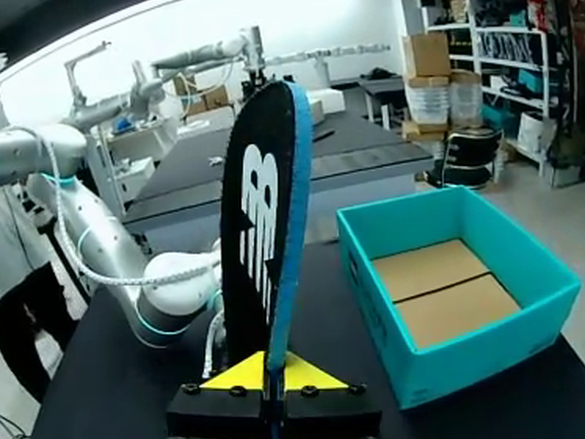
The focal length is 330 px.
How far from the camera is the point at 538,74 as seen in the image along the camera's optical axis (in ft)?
7.318

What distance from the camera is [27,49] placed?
341.4 centimetres

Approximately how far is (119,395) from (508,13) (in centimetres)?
390.0

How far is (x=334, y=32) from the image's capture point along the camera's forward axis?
413.0 cm

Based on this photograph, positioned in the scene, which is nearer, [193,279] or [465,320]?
[193,279]

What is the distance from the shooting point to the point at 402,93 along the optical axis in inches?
118.97

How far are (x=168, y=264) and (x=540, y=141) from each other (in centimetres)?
335.8

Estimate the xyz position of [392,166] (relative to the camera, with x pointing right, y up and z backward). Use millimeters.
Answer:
(387, 203, -1219)

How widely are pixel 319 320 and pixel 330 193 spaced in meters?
0.703

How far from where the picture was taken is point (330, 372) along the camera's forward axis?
476mm

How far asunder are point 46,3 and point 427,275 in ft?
19.322

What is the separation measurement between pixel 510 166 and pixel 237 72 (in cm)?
349.1

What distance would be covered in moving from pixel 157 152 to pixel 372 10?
3653 millimetres

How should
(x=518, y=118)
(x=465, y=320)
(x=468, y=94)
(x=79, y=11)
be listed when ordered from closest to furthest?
(x=465, y=320), (x=468, y=94), (x=518, y=118), (x=79, y=11)

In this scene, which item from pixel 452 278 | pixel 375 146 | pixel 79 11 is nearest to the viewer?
pixel 452 278

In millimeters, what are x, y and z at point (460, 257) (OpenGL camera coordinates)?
(365, -80, -647)

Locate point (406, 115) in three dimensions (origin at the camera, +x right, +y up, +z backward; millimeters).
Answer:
(1181, 1075, -3134)

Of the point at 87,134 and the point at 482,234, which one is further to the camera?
the point at 87,134

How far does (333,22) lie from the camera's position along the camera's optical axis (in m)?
4.062

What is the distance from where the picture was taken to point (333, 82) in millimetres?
4287

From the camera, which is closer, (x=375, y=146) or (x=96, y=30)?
(x=375, y=146)

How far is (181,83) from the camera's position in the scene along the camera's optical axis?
12.710 ft

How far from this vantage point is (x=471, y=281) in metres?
0.579
